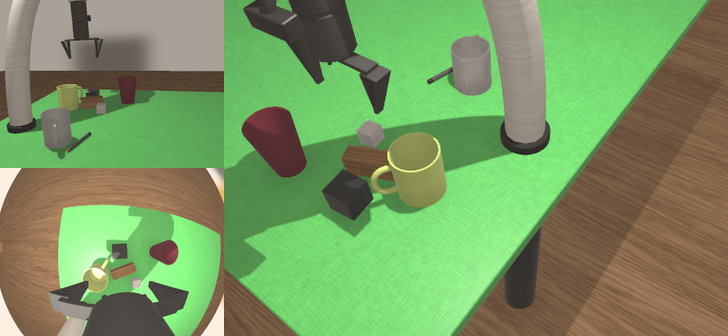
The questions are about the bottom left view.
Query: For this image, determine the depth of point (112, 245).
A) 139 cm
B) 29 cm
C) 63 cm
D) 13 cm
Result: B
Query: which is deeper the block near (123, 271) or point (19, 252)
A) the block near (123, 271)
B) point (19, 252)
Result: B
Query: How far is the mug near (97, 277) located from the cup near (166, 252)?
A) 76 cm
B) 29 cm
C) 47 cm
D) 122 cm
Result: B
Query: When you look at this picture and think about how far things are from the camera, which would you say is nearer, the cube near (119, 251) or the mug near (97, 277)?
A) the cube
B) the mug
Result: A
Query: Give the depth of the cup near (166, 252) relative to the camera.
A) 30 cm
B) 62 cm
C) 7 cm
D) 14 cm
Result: A
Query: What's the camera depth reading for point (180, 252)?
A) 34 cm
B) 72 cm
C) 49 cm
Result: A
